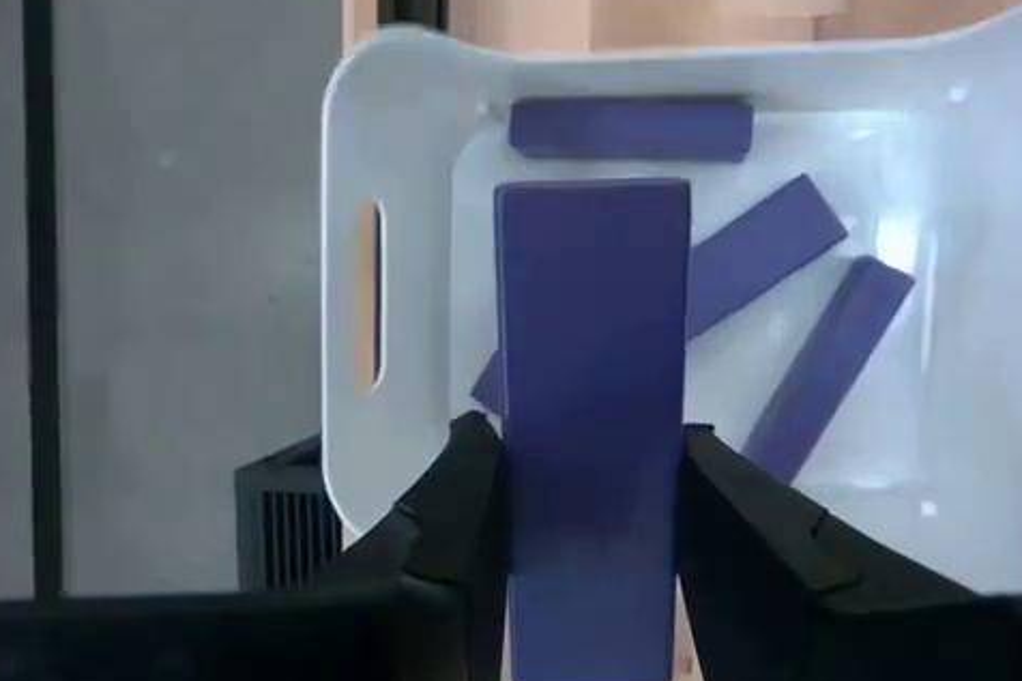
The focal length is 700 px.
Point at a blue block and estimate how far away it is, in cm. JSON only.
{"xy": [877, 284], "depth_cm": 21.2}
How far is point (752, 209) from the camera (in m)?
0.218
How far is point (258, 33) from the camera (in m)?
1.189
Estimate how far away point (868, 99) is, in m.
0.208
